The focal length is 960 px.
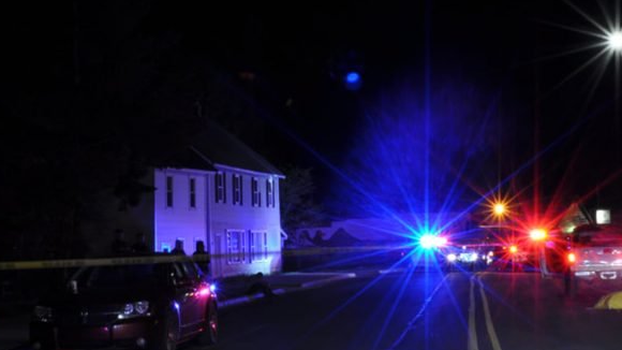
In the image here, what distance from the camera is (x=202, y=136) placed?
45592mm

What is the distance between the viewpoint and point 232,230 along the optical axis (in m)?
46.3

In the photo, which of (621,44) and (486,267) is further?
(486,267)

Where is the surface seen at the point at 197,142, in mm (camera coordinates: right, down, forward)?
(-5091, -1482, 43971)

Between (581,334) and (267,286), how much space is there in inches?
585

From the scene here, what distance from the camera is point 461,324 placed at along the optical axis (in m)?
17.2

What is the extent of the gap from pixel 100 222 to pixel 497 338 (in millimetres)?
17186

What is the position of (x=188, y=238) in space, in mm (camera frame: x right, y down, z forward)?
(-5312, 2769, 42430)

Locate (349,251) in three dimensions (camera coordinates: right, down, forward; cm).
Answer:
(279, 559, 7027)

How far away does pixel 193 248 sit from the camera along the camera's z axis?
4309 cm

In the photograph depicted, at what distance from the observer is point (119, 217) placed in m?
38.2

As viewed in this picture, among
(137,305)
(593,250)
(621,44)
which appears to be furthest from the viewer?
(621,44)

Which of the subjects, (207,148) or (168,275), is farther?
(207,148)

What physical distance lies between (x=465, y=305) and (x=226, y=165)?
24.3 m

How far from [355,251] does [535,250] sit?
34637 millimetres

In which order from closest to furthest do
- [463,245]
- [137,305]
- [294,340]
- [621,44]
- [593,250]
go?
[137,305], [294,340], [593,250], [621,44], [463,245]

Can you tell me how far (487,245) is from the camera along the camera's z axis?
50.3 metres

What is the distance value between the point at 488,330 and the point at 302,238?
49.7 meters

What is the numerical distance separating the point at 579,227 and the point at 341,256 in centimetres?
3826

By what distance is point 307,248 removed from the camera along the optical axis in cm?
6351

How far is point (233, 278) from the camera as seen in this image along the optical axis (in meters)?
39.7

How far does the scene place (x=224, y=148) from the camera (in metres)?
47.4

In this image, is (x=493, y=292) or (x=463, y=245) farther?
(x=463, y=245)
